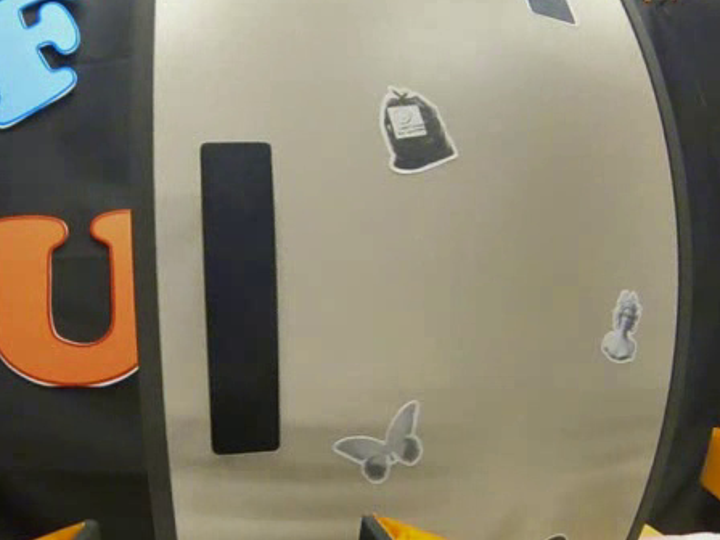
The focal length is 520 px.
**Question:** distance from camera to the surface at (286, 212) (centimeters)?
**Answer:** about 26.1 cm

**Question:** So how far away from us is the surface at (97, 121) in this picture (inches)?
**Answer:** about 26.6 in

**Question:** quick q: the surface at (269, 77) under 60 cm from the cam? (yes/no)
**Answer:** yes

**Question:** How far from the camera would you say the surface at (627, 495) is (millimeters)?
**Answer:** about 326 mm

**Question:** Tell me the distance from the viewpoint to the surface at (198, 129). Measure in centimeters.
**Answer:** about 25.1 cm

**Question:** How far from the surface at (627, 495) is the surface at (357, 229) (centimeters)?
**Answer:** about 31.1 cm

